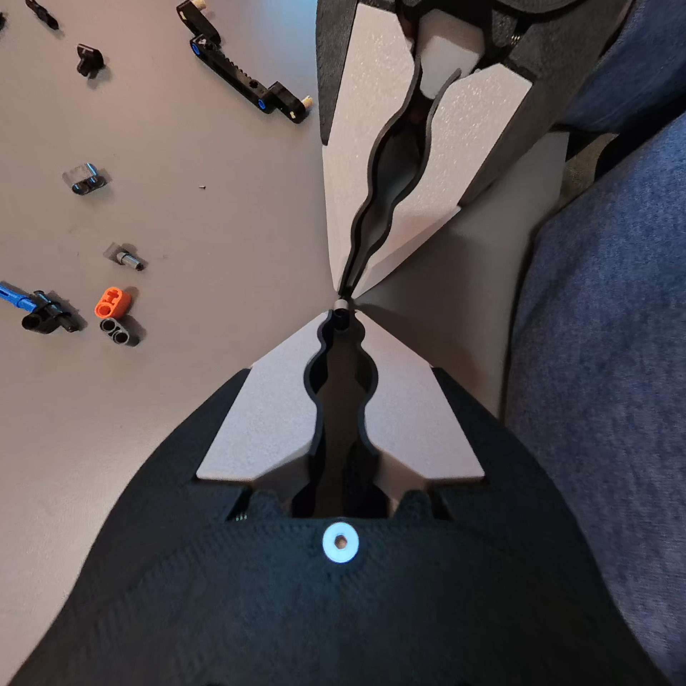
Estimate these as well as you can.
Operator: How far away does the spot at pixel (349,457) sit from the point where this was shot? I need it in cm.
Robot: 14.5 centimetres
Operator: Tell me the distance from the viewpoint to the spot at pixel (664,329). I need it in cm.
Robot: 9.5 centimetres
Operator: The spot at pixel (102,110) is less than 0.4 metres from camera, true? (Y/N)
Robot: Y
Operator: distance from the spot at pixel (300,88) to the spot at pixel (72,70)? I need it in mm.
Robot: 122 millimetres
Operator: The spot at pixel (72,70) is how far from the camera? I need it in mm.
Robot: 155 millimetres
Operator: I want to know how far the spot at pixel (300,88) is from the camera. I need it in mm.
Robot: 175 millimetres
